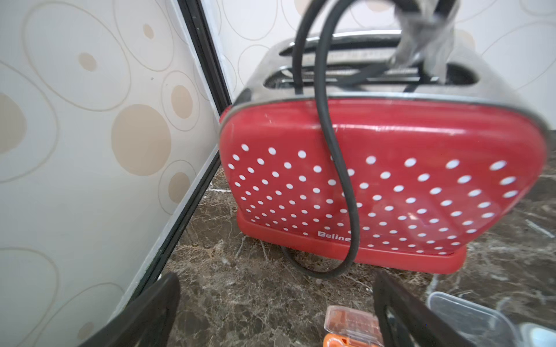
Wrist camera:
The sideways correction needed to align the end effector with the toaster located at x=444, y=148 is 104 millimeters right.
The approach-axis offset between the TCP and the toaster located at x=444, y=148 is 50 millimeters.
